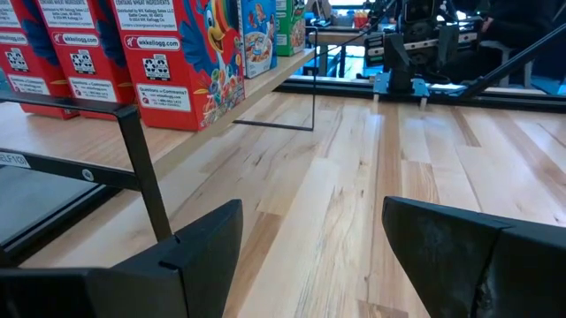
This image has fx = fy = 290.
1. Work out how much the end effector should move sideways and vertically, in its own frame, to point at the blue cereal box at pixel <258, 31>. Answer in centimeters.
left by 3.9 cm and up by 8.2 cm
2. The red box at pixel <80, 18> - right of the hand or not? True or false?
false
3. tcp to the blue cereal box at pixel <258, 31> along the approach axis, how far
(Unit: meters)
0.229 m
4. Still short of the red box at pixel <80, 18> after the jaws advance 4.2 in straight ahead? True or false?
false
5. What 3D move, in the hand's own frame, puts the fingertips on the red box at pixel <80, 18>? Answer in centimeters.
left by 12.9 cm, up by 7.7 cm and forward by 8.5 cm
